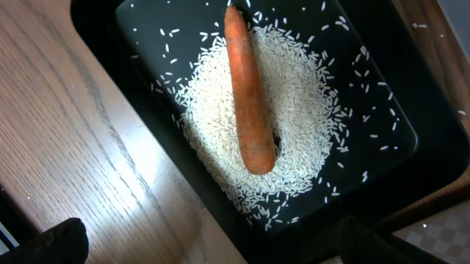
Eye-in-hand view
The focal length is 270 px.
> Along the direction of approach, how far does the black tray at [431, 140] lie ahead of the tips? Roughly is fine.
About 0.12 meters
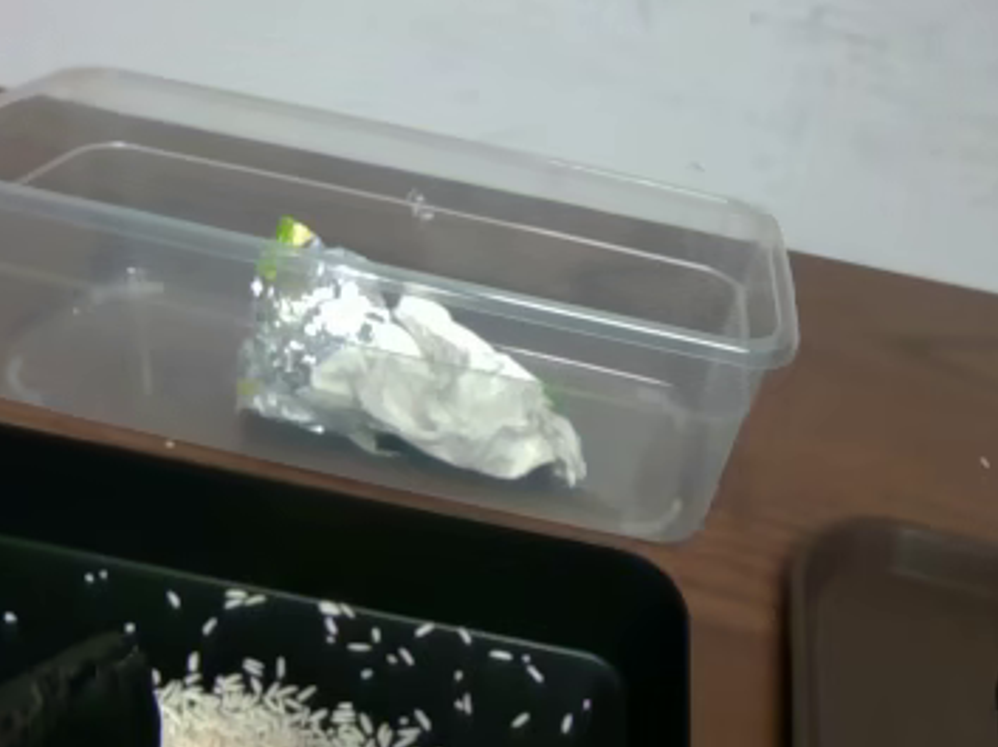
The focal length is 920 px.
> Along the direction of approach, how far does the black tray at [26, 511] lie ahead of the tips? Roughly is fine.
About 0.17 meters
